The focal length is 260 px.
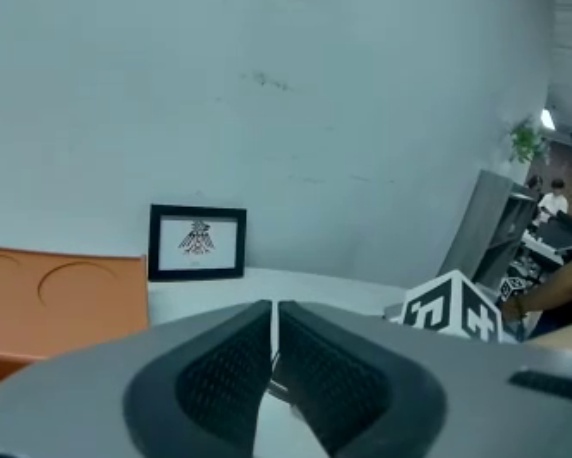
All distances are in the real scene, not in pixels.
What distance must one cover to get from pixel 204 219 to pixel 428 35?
635mm

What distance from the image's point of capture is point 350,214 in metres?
0.58

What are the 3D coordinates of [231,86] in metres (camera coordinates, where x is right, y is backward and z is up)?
(-0.077, -0.328, 0.202)

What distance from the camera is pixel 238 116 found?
1.165 ft

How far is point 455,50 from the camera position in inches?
20.93

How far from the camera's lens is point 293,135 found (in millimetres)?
417

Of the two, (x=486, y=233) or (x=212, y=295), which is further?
(x=486, y=233)

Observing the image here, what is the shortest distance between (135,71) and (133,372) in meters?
0.34

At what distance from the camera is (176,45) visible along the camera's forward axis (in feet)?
0.87

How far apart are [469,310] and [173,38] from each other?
0.42 metres

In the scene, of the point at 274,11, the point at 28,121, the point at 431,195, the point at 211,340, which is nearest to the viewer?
the point at 211,340

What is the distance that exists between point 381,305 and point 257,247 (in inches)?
9.96

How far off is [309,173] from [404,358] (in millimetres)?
425

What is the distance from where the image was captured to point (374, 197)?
0.60 m

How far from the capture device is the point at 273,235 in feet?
1.62

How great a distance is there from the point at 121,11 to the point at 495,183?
1.20m

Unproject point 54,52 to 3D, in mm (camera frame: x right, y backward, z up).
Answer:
(-280, -196, 201)

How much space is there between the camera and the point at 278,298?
16.52 inches

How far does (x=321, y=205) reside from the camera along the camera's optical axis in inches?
20.56

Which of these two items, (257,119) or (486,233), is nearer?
(257,119)

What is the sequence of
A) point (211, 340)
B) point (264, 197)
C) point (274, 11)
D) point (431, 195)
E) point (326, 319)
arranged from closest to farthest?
point (211, 340) → point (326, 319) → point (274, 11) → point (264, 197) → point (431, 195)

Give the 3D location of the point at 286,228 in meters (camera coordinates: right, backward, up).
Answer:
(0.002, -0.503, 0.001)

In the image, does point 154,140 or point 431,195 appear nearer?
point 154,140
